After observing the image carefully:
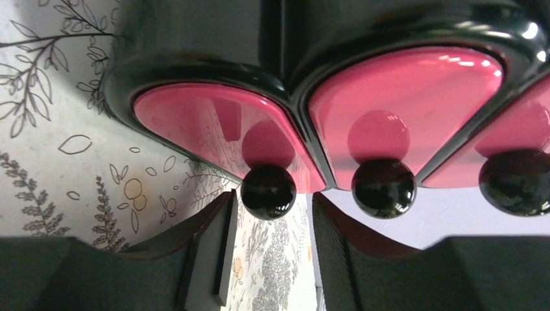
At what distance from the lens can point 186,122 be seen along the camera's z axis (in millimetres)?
92

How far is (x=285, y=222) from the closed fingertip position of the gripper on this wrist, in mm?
189

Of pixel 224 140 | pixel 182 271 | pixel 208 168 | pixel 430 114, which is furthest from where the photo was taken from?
pixel 208 168

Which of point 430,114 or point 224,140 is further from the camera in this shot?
point 224,140

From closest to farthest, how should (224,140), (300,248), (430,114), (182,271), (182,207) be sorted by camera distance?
1. (182,271)
2. (430,114)
3. (224,140)
4. (182,207)
5. (300,248)

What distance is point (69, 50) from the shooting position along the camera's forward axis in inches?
3.21

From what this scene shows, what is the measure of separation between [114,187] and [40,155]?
0.084 feet

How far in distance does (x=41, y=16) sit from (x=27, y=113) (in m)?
0.027

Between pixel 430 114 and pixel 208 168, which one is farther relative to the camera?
pixel 208 168

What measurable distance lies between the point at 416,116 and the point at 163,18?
0.247ft

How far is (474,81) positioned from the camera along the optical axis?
66 mm

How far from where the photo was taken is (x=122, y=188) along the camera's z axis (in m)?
0.098

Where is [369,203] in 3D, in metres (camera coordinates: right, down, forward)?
(0.044, 0.021, 0.132)

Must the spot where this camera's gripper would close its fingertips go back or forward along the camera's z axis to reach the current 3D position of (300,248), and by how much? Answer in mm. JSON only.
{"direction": "forward", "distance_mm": 256}

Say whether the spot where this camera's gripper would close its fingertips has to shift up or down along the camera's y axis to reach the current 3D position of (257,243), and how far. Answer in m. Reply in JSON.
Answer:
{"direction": "down", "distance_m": 0.051}

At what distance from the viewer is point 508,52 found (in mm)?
58

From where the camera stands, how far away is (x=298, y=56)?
0.066m

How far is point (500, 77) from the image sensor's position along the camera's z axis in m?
0.065

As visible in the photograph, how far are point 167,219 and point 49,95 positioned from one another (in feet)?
0.213

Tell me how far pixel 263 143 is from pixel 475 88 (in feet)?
0.231

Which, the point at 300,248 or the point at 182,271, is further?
the point at 300,248

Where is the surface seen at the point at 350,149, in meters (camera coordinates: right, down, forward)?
(0.031, -0.004, 0.116)

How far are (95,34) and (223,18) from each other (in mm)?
52

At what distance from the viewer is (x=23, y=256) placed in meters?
0.033

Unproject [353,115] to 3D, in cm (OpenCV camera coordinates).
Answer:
(2.3, -1.3, 8.4)

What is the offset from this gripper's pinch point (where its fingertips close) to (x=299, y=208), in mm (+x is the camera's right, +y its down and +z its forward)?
(37, 57, 267)

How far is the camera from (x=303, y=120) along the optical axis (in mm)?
89
